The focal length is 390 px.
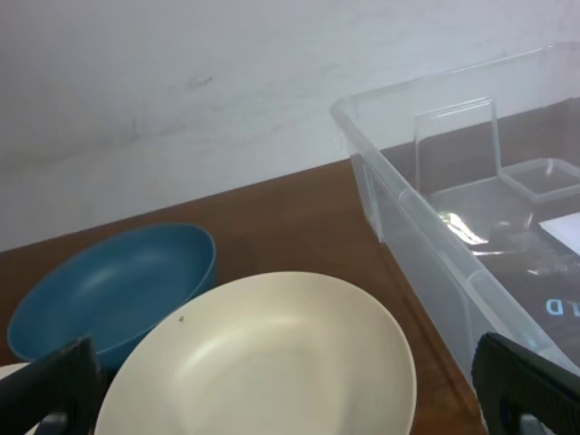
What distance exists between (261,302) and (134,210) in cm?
37.1

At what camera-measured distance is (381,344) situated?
264 millimetres

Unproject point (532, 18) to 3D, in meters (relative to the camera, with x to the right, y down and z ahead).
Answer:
(0.355, -0.291, 0.567)

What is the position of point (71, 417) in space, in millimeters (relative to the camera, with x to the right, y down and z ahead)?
(-47, 43, 84)

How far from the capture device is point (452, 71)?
0.416 meters

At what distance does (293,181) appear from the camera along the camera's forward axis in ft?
1.976

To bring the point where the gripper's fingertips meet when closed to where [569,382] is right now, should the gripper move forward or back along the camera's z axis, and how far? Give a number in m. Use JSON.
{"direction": "back", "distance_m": 0.028}

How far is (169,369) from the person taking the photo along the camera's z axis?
299 millimetres

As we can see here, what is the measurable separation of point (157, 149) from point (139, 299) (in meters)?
0.242

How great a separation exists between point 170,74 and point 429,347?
46.2cm

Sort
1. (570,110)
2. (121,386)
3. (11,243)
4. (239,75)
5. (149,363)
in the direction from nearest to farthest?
(121,386)
(149,363)
(570,110)
(239,75)
(11,243)

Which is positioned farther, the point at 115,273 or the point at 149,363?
the point at 115,273

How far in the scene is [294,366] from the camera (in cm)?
30.2

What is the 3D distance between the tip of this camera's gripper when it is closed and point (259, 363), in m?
0.234

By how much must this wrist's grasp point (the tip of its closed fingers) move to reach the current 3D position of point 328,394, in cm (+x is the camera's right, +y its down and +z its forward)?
(2.7, 9.1, 18.1)

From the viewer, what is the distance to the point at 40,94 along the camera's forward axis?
521 mm

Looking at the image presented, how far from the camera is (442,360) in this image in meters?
0.282

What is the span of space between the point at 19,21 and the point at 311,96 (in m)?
0.381

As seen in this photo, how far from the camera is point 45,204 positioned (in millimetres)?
593

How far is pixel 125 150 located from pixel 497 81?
0.493 metres

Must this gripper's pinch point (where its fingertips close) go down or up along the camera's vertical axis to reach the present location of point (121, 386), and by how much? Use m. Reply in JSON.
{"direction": "down", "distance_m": 0.080}

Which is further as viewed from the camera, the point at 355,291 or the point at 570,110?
the point at 570,110

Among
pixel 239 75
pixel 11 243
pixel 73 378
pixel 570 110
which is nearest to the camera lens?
pixel 73 378

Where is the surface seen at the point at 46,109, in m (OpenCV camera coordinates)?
(-0.331, -0.147, 0.531)

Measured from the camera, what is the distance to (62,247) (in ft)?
1.929

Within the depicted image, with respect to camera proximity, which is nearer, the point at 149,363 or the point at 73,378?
the point at 73,378

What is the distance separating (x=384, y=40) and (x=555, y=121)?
245mm
